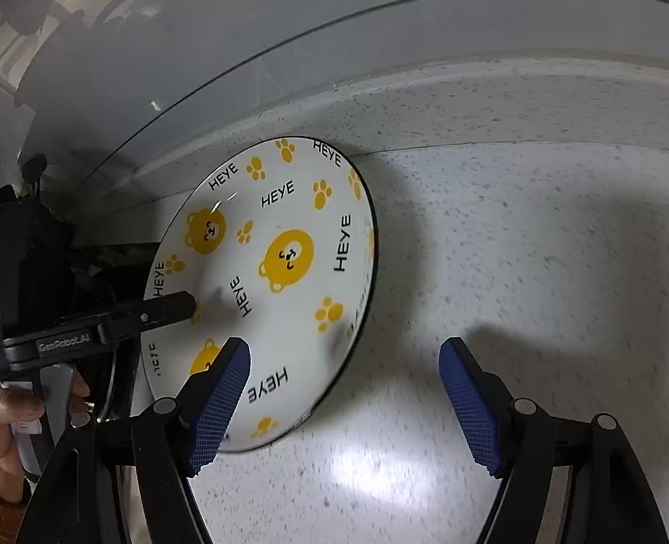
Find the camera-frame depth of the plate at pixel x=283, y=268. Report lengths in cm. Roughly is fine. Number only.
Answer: 18
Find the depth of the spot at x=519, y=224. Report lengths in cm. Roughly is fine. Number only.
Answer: 13
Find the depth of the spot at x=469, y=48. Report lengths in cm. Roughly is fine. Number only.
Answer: 11
